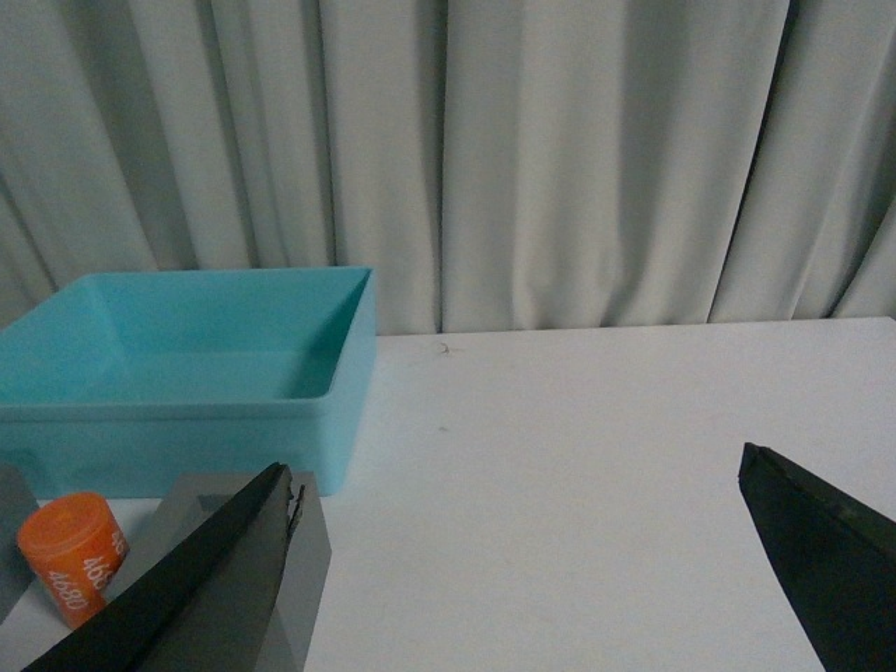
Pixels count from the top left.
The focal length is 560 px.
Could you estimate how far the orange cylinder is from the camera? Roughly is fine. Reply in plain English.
0.32 meters, roughly.
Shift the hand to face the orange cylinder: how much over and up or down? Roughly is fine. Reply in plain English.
Correction is 0.23 meters to the left and 0.19 meters down.
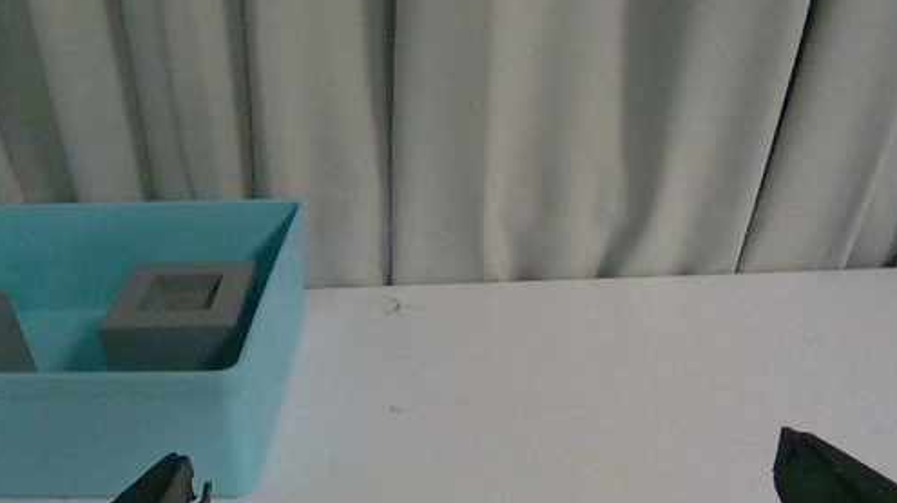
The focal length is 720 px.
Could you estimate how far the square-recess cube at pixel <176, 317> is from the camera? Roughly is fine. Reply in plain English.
0.48 meters, roughly.
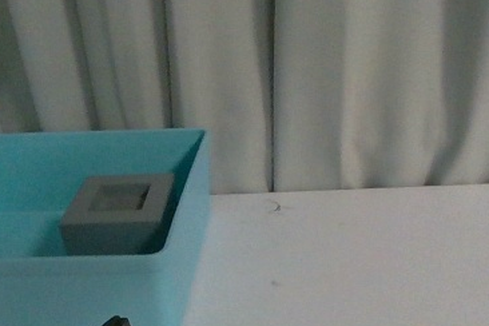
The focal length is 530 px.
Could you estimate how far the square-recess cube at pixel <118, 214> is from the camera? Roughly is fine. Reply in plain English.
0.48 meters, roughly.
